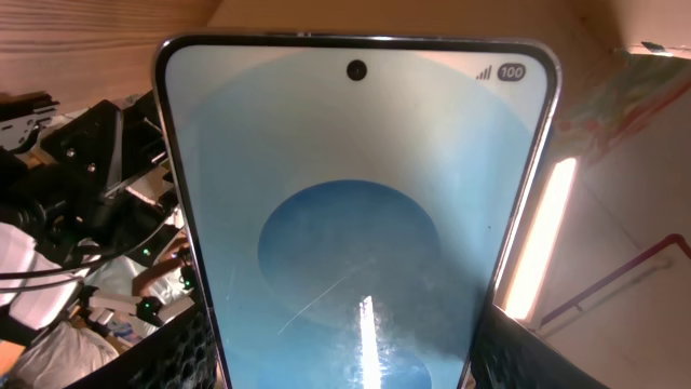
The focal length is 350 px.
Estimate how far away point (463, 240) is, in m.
0.07
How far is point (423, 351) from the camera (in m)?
0.09
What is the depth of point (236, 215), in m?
0.07
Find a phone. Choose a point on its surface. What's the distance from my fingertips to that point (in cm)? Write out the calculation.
Where the fingertips would meet: at (342, 319), depth ≈ 9.5 cm
Phone: at (356, 142), depth ≈ 6.5 cm
Ahead = object depth - fingertip depth = 6.5 - 9.5 = -3.0 cm
Right of the fingertips ≈ 0.3 cm
Down from the fingertips ≈ -4.4 cm
Total distance = √(ahead² + right² + down²) = √((-3.0)² + 0.3² + (-4.4)²) = 5.3 cm
